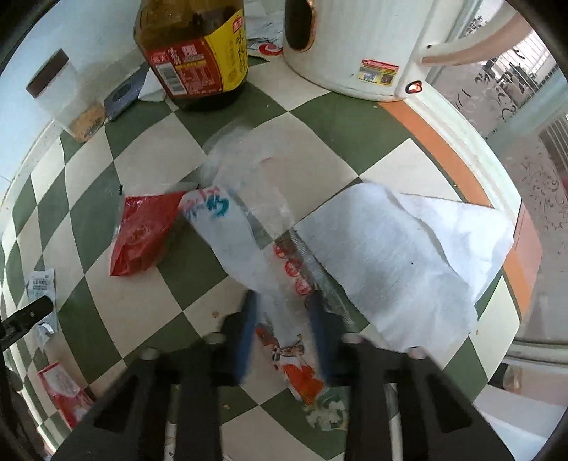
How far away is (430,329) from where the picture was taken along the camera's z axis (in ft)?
0.47

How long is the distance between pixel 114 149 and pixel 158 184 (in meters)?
0.10

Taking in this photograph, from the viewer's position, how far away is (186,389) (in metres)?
0.05

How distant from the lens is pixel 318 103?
18.9cm

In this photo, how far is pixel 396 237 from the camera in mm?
154

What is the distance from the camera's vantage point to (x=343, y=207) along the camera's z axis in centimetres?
16.3

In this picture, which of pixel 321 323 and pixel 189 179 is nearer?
pixel 321 323

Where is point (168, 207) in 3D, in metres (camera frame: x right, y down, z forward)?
(-0.090, -0.025, 0.157)

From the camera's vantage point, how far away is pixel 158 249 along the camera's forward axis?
0.15 metres

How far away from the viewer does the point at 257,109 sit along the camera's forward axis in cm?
18.9

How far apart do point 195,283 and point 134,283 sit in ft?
0.20

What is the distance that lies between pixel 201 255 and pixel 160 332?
74 millimetres

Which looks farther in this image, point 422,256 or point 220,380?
point 422,256

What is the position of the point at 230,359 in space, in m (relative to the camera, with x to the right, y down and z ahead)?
(-0.018, 0.042, 0.068)

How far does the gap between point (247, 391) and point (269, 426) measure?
40 millimetres

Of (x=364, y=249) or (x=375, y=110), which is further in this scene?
(x=375, y=110)

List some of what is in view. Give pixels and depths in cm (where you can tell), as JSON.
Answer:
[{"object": "white kettle", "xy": [354, 46]}, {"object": "soy sauce bottle", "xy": [198, 50]}, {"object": "white paper napkin", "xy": [397, 262], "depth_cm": 15.2}, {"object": "red sachet", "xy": [138, 237]}, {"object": "crumpled clear plastic wrapper", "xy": [231, 230]}, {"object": "clear lidded jar", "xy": [71, 96]}]

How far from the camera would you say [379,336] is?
146mm
